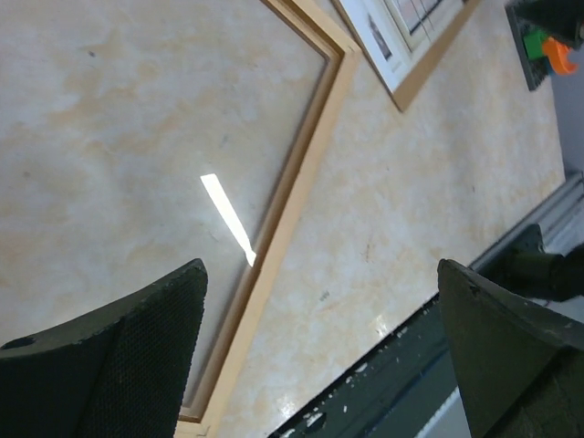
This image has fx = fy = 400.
[request] How far into the scene is the surface at <29, 387>, counting from the camera (metres)?
[reply] 0.061 metres
[request] Is the surface at <441, 368> more in the foreground than the surface at <552, 372>?
[reply] no
[request] Next, the distance between the surface at <552, 372> and the surface at <138, 139>. (in metres)
[reply] 0.251 metres
[request] So how far away from us is the surface at <386, 77> in this picture (metres)?
[reply] 0.382 metres
